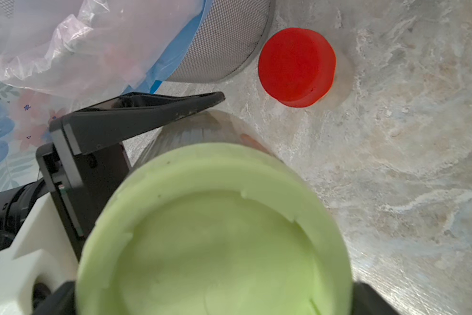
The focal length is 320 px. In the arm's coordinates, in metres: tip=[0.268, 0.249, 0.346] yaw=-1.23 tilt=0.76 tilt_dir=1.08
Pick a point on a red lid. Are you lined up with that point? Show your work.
Red lid: at (297, 66)
Spot straight below the gripper: (222, 298)
Offset right in the image ≈ -0.048 m (as if seen from straight overhead; perspective puts the point's pixel right of the landing spot)
Offset up in the image ≈ 0.108 m
Image right, in the arm's axes = (cos(yaw), sin(yaw)) = (cos(-1.23), sin(-1.23)) = (0.334, -0.942)
Image up, in the arm's axes = (-sin(yaw), cos(yaw)) = (0.942, 0.334)
Move = offset right × image right + offset up × image up = -0.048 × (0.334, -0.942) + 0.108 × (0.942, 0.334) = (0.086, 0.081) m
New position = tip + move = (0.268, 0.249) + (0.086, 0.081) = (0.354, 0.330) m
Length of the move = √(0.086² + 0.081²) = 0.118 m
Lined up (within 0.02 m)? 0.118 ≥ 0.02, so no
